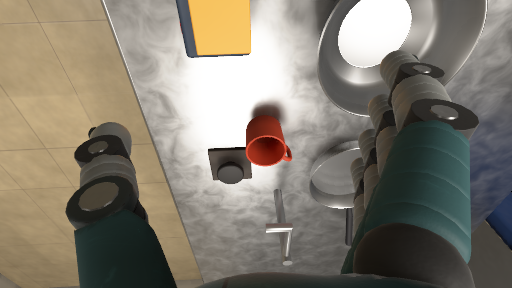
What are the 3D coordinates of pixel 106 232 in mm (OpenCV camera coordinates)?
(-48, 28, 81)

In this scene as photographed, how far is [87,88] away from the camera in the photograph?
1.488 m

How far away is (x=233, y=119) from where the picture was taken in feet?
1.963

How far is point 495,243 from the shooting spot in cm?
134.8

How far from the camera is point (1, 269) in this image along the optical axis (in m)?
2.777

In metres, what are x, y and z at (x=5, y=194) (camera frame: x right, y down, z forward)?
(-2.012, 0.406, 2.027)

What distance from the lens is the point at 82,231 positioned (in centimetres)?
8.4

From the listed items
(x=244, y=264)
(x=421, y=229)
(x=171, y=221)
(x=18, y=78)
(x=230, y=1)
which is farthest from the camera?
(x=171, y=221)

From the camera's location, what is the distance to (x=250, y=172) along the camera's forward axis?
69.2 cm

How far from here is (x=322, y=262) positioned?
42.41 inches

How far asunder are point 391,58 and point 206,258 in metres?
1.057

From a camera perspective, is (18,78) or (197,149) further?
(18,78)

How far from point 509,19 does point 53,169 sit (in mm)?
2472

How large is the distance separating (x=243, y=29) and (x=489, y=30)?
0.489 meters

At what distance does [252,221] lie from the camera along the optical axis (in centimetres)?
86.4

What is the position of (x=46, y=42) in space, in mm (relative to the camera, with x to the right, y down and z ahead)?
(-1093, -530, 1317)

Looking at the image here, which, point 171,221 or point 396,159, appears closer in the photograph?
point 396,159

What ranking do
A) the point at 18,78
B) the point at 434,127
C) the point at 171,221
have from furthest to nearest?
the point at 171,221, the point at 18,78, the point at 434,127

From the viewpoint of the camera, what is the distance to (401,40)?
0.491 m

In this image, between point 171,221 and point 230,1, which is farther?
point 171,221

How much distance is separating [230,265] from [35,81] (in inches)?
58.97

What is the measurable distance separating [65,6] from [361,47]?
1419 mm

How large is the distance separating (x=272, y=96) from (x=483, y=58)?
17.64 inches
